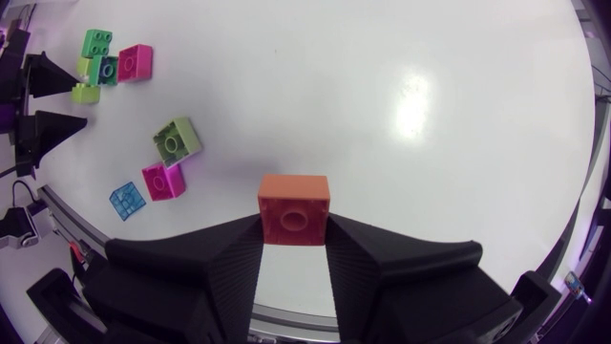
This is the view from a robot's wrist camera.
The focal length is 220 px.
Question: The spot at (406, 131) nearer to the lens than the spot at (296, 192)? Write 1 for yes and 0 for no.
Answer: 0

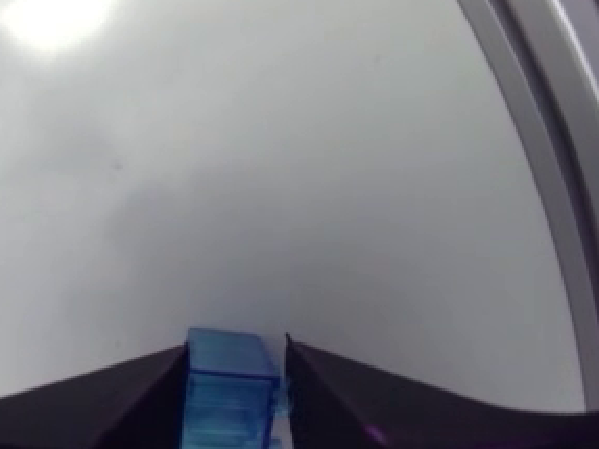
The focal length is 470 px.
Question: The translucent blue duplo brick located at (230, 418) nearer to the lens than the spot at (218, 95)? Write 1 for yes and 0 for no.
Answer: 1

